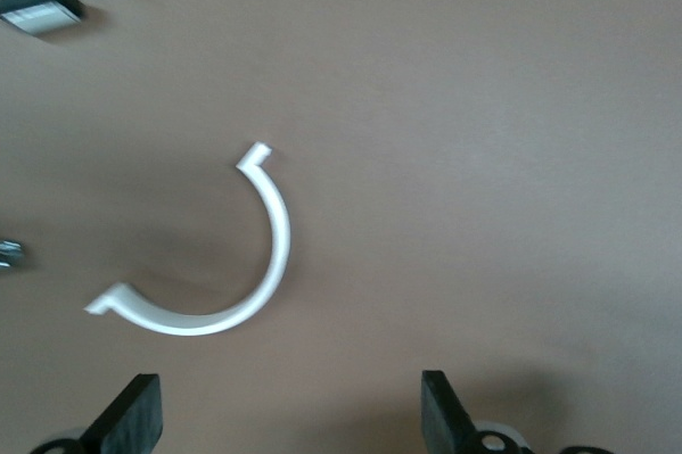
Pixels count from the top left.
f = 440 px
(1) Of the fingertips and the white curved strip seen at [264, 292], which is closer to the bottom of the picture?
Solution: The fingertips are nearer the bottom of the picture than the white curved strip seen at [264, 292].
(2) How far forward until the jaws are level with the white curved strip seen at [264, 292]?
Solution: It's 20 centimetres.
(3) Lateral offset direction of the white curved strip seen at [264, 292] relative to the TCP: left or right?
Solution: Left, that's it.
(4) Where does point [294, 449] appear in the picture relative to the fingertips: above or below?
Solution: Point [294, 449] appears below the fingertips in the picture.
